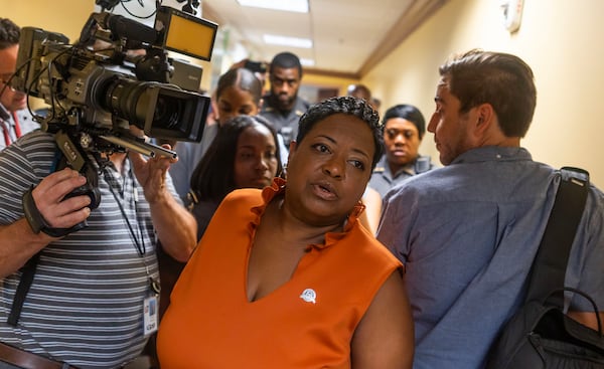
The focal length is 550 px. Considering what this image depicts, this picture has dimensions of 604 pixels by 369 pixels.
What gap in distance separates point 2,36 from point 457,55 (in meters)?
1.35

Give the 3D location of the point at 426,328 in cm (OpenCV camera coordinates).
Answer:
(29, 34, 129)

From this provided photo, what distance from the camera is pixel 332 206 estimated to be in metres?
1.09

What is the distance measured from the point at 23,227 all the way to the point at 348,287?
65 centimetres

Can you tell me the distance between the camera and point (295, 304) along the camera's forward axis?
100 centimetres

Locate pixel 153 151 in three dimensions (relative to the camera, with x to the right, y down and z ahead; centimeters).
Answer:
(-27, -6, 99)

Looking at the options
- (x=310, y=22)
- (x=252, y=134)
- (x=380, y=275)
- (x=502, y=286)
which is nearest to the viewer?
(x=380, y=275)

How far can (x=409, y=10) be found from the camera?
451 centimetres

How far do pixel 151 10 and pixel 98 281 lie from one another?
65cm

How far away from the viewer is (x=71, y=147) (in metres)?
1.12

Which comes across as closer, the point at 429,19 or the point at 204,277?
the point at 204,277

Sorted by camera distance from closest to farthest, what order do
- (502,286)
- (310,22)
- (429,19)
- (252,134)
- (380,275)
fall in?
(380,275) < (502,286) < (252,134) < (429,19) < (310,22)

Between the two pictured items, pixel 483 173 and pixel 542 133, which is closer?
pixel 483 173

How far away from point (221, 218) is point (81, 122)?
0.35 meters

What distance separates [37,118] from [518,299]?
1.13m

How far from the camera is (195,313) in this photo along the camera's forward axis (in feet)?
3.50

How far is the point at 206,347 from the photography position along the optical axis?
40.3 inches

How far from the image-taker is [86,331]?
1250mm

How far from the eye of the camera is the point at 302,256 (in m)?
1.10

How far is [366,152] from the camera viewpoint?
3.66ft

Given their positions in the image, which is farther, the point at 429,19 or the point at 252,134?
the point at 429,19

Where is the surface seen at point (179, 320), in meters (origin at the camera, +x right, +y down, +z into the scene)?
(-0.24, 0.27, 1.08)

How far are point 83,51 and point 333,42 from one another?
5943mm
